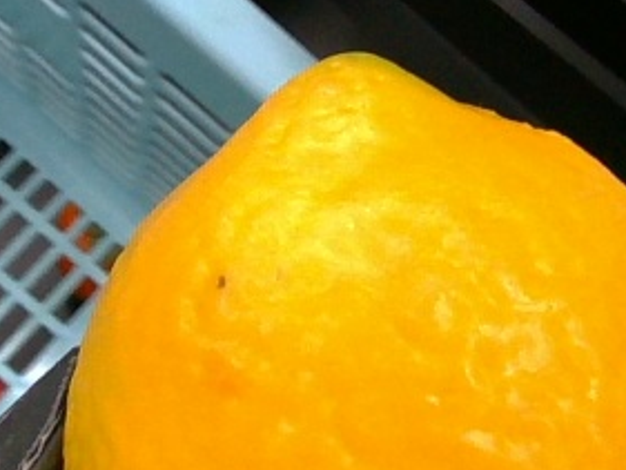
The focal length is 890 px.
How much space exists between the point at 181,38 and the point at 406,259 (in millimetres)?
162

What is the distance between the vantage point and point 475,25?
76.2 centimetres

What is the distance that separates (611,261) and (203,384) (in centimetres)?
3.4

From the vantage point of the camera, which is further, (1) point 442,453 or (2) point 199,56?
(2) point 199,56

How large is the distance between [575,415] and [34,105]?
346 mm

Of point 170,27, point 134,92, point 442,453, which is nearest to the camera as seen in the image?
point 442,453

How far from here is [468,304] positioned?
6.7 cm

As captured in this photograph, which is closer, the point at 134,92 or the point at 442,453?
the point at 442,453

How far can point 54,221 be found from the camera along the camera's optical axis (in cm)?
39.2

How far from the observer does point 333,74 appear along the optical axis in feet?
0.28

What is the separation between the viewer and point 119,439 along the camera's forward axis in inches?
2.74

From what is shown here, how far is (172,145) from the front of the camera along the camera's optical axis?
0.942 feet

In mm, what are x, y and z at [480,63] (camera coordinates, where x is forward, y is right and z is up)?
(778, 147, 152)

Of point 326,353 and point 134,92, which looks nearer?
point 326,353

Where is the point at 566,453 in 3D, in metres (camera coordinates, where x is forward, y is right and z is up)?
(0.064, 0.018, -0.015)

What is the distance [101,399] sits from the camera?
72 millimetres

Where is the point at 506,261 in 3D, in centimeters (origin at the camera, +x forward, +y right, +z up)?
(6.9, 1.5, -0.2)

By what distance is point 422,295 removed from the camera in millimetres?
67

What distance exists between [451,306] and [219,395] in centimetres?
1.8

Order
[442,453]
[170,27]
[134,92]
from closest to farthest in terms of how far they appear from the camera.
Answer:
[442,453], [170,27], [134,92]

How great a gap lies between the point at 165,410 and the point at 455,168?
30 mm

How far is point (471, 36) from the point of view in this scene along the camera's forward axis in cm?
77.1
